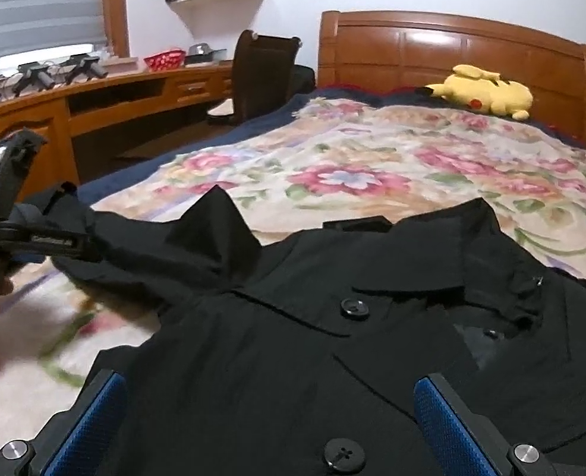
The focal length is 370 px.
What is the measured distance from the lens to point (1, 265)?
20.7cm

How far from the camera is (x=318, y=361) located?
0.24 meters

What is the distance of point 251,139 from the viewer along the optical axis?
0.99m

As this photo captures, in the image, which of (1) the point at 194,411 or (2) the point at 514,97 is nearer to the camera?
(1) the point at 194,411

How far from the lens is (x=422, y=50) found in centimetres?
153.5

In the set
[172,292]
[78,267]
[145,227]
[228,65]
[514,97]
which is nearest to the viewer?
[172,292]

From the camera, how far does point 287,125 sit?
1.19 meters

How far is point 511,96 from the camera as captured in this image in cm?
125.2

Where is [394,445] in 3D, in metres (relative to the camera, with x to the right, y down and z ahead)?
(0.059, 0.114, 0.176)

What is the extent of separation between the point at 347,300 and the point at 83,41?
1880mm

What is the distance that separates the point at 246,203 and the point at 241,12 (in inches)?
74.61

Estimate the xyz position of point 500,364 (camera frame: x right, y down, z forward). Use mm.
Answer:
(153, 88, 225)

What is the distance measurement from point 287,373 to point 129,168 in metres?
0.69

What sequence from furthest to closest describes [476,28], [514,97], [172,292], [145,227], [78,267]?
[476,28]
[514,97]
[145,227]
[78,267]
[172,292]

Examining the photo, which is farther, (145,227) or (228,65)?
(228,65)

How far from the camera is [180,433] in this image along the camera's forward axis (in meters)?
0.17

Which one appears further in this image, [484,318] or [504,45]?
[504,45]

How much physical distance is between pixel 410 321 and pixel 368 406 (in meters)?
0.09

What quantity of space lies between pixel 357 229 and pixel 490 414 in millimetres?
247

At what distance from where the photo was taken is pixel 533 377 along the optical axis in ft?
0.68

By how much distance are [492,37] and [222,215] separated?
5.771 ft

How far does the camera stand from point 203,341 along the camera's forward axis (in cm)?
23.2

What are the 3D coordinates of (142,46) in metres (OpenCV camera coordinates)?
(-0.803, -1.086, 1.709)
